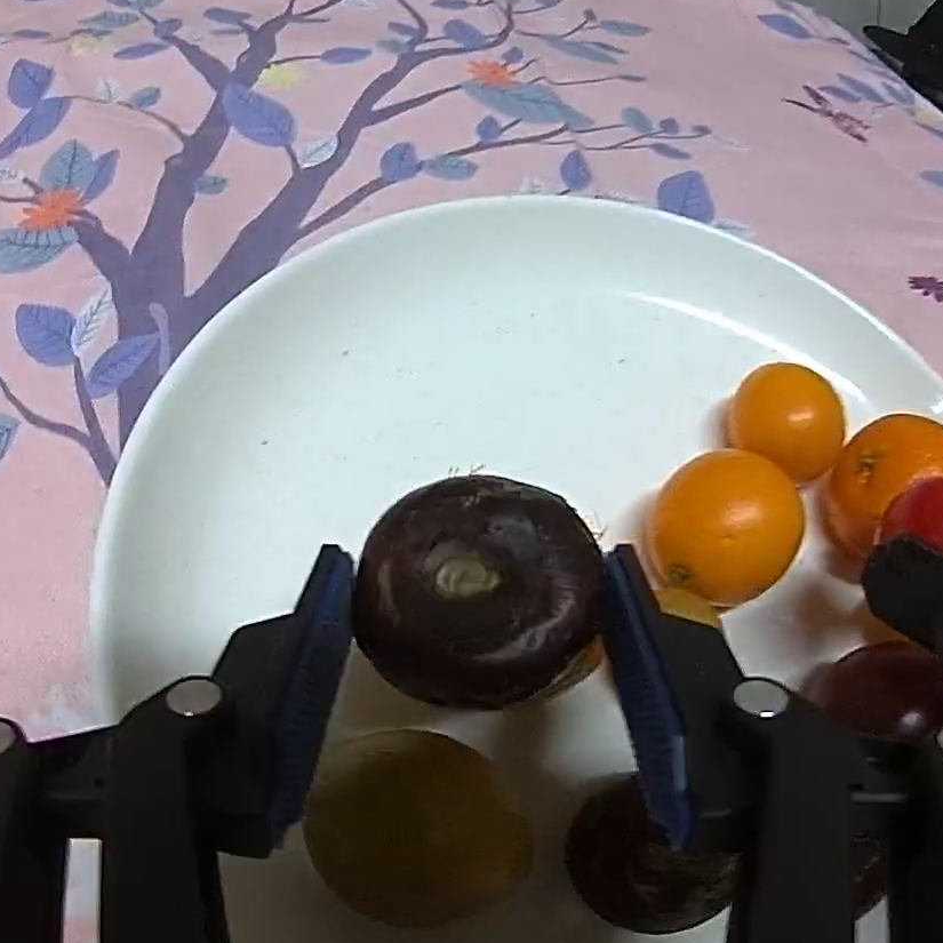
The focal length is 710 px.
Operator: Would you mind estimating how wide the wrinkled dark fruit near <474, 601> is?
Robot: Something like 0.039 m.
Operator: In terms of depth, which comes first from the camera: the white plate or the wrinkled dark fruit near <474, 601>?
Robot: Looks like the wrinkled dark fruit.
